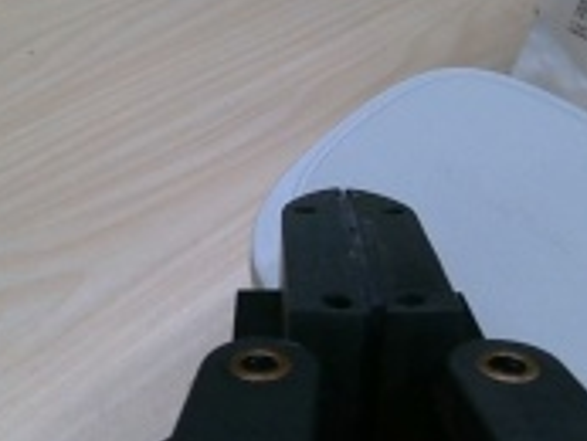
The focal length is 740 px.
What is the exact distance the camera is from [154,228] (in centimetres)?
27.7

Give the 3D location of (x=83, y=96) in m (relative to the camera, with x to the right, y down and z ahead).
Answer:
(-0.091, -0.053, 0.322)

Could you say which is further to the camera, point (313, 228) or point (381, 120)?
point (381, 120)

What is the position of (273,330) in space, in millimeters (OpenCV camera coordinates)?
(-3, 14, 93)

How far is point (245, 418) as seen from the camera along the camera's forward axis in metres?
0.07

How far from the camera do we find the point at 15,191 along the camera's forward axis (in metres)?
0.28

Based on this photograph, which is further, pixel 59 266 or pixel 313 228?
pixel 59 266

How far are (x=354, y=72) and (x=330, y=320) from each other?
27.9 centimetres

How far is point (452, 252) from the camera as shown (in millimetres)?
118

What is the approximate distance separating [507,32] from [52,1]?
0.23 metres

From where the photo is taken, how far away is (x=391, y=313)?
0.269 feet

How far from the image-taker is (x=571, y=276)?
113 mm

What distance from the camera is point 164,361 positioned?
24.1cm

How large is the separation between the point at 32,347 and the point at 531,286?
18.0 centimetres

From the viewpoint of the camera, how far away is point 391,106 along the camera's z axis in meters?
0.15

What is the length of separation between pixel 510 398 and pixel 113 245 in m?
0.22

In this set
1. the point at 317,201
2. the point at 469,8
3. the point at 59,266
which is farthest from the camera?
the point at 469,8

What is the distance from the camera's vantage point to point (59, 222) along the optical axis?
27.5 cm

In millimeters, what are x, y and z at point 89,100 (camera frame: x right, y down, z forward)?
(-88, -52, 321)

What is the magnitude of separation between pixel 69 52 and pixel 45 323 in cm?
14.7

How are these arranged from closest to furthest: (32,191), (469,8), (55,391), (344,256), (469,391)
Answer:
(469,391) < (344,256) < (55,391) < (32,191) < (469,8)

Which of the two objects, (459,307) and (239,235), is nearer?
(459,307)
